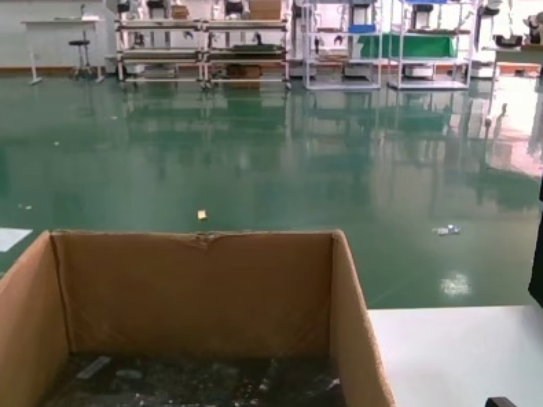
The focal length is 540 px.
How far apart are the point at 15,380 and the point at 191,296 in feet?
0.473

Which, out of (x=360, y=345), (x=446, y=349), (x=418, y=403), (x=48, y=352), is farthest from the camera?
(x=446, y=349)

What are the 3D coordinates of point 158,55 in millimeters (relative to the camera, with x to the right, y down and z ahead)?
(-1349, -1772, 6423)

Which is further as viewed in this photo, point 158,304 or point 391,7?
point 391,7

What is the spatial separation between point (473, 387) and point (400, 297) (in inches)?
71.19

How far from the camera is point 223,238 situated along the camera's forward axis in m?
0.438

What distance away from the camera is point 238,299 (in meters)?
0.460

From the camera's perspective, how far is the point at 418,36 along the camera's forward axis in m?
6.041

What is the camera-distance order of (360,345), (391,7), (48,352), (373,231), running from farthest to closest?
(391,7) → (373,231) → (48,352) → (360,345)

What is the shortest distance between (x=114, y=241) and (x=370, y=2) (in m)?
6.351

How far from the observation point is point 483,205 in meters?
3.196

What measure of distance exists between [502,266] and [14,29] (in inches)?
252.65

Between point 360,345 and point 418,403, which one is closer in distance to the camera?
point 360,345

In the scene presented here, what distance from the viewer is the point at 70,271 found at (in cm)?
44.7

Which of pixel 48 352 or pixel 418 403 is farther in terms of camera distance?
pixel 418 403

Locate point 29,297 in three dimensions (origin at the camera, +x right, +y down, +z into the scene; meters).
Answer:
(-0.177, 0.069, 0.397)

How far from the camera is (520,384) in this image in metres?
0.501

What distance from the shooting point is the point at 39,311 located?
0.412 meters

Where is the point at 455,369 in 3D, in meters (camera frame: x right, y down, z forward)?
(0.179, 0.160, 0.523)

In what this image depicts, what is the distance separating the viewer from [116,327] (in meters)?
0.469

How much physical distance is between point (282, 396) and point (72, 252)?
20.7 cm

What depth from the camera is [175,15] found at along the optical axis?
6357mm

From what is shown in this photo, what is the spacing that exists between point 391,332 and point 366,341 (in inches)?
11.38
